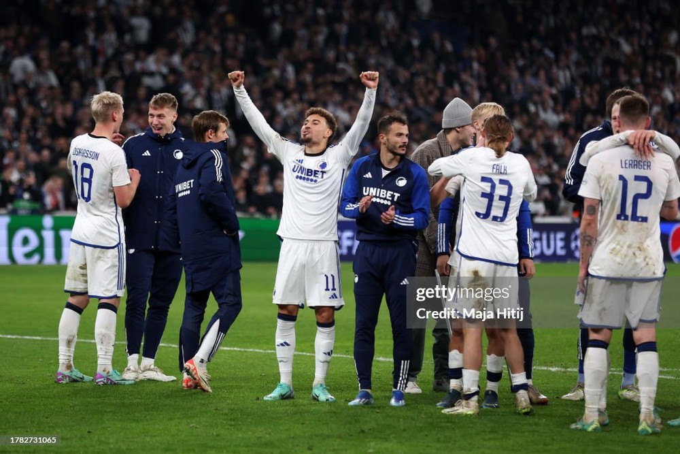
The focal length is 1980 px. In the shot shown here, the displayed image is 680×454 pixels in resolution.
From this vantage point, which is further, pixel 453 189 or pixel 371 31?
pixel 371 31

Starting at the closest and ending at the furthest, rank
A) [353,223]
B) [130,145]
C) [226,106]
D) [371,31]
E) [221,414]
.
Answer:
[221,414] → [130,145] → [353,223] → [226,106] → [371,31]

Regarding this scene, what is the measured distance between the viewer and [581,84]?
204 feet

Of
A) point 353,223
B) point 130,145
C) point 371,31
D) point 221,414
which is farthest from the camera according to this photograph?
point 371,31

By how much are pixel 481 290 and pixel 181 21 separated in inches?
1569

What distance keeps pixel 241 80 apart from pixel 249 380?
259 centimetres

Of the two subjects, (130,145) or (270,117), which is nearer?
(130,145)

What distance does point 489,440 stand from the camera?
1199 cm

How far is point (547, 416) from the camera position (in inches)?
538

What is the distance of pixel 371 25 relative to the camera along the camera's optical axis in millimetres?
58937

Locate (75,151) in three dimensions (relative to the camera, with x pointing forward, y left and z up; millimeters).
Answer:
(16031, 2144, 613)

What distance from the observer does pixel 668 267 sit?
42.2 metres

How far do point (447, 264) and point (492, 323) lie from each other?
146 centimetres

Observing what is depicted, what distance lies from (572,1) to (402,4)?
6984mm

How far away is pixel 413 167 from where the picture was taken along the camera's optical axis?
47.0ft

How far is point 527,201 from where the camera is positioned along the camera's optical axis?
14.3 meters

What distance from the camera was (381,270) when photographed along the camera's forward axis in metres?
14.2

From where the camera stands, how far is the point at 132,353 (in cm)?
1661

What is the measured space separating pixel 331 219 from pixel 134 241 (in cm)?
251

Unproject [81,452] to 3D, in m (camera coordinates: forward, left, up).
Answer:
(11.23, 1.47, -1.28)

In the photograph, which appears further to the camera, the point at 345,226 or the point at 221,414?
the point at 345,226

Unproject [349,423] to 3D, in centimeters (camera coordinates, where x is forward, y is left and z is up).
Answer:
(1289, -6, -128)

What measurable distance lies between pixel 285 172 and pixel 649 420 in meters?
3.90
